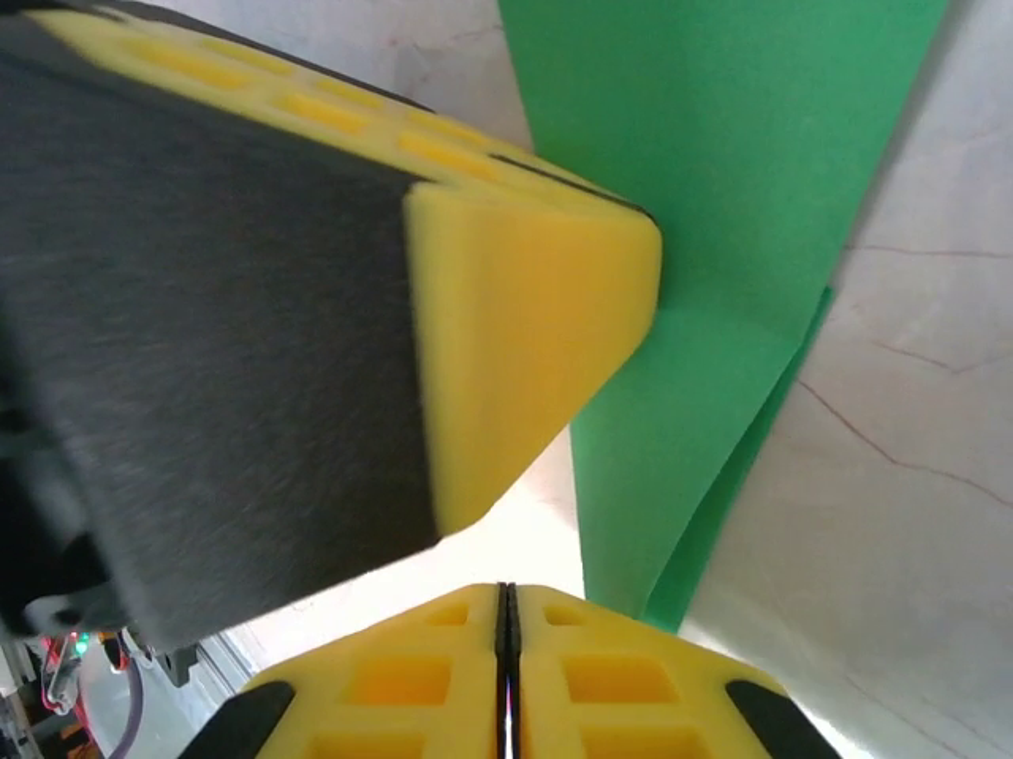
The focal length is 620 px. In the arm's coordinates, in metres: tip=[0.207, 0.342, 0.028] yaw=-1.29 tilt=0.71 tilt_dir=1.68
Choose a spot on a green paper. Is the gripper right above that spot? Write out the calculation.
Green paper: at (736, 117)
Going straight down, the gripper lands at: (578, 559)
Offset right in the picture ~ 0.021 m
Offset up in the picture ~ 0.068 m
Picture right, in the arm's axes = (cos(yaw), sin(yaw)) = (cos(-1.29), sin(-1.29)) = (0.277, -0.961)
Picture up, in the arm's axes = (-sin(yaw), cos(yaw)) = (0.961, 0.277)
Move = offset right * picture right + offset up * picture up = 0.021 * (0.277, -0.961) + 0.068 * (0.961, 0.277) = (0.071, -0.001) m
Goal = tip + move = (0.207, 0.342) + (0.071, -0.001) = (0.278, 0.341) m
Length of the move = sqrt(0.071**2 + (-0.001)**2) = 0.071 m
Lined up (within 0.02 m)? 0.071 >= 0.02, so no
